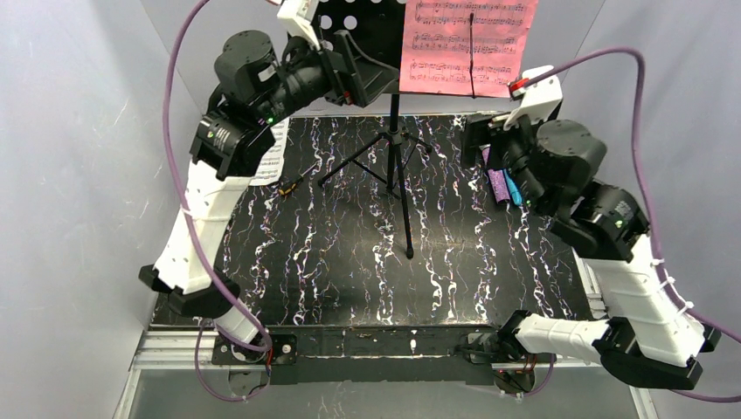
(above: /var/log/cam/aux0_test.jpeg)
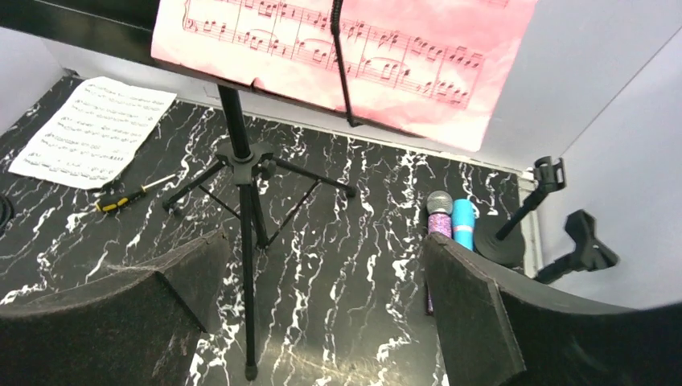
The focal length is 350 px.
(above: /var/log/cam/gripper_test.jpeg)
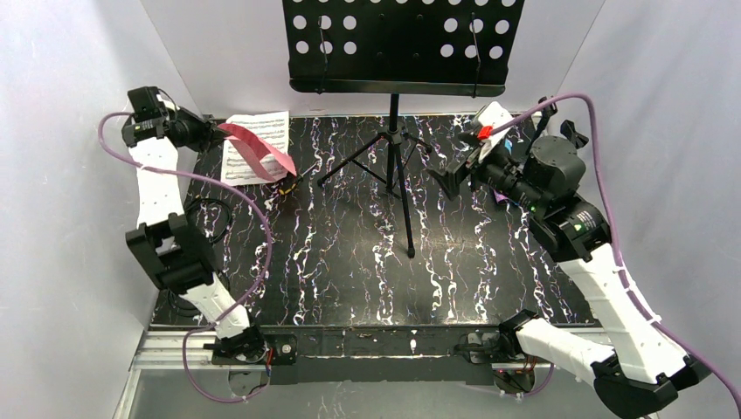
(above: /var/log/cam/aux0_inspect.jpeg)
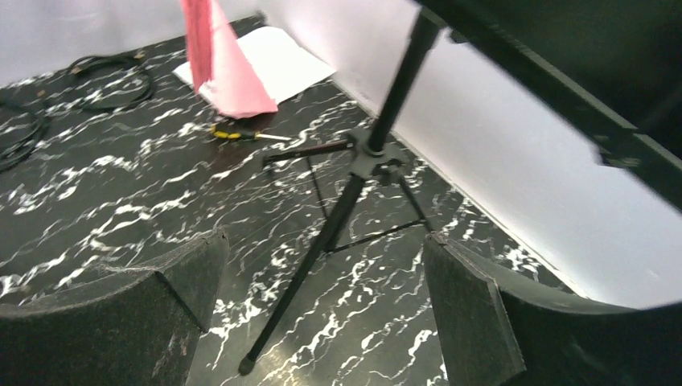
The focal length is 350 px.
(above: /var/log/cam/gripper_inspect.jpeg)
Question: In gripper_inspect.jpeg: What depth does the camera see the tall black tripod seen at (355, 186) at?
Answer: Approx. 0.369 m

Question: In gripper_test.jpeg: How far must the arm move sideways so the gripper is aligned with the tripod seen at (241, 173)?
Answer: 0.107 m to the left

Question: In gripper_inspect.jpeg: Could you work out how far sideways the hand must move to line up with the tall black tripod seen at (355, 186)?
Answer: 0.024 m to the right

